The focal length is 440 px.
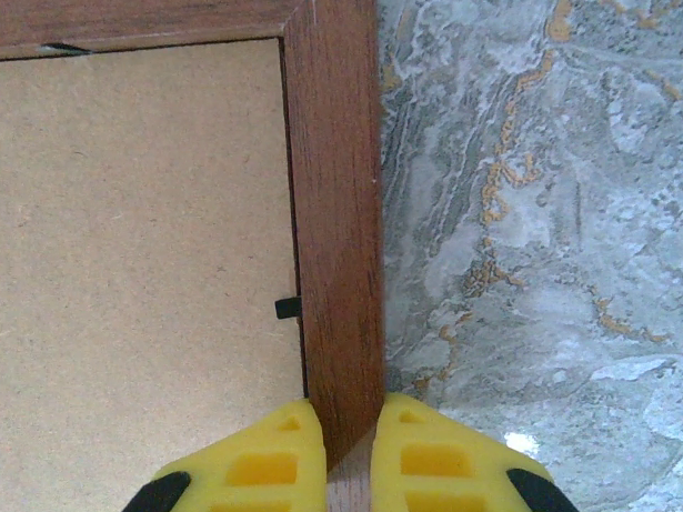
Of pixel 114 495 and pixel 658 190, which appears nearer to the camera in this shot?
pixel 658 190

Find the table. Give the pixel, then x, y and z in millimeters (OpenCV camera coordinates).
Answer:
(519, 213), at (36, -9, 88)

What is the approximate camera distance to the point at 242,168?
9.3 centimetres

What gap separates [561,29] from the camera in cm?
8.0

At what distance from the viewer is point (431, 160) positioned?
8.8cm

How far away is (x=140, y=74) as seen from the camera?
9.1cm

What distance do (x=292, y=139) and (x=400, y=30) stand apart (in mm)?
29

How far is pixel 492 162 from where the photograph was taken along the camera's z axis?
3.40 inches

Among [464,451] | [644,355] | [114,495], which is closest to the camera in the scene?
[464,451]

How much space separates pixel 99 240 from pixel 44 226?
0.014 m

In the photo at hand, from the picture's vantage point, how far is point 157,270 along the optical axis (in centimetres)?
10.0

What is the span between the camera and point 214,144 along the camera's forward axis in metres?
0.092

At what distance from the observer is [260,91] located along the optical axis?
0.292ft

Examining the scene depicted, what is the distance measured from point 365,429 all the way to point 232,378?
0.113 ft

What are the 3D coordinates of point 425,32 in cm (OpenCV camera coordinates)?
(1.6, -4.3, 8.3)

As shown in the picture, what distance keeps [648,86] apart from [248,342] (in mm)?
97

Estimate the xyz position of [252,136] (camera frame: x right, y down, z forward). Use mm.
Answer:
(-19, -25, 91)

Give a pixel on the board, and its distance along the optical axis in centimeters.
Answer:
(130, 236), 9.9 centimeters

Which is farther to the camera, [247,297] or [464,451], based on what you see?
[247,297]
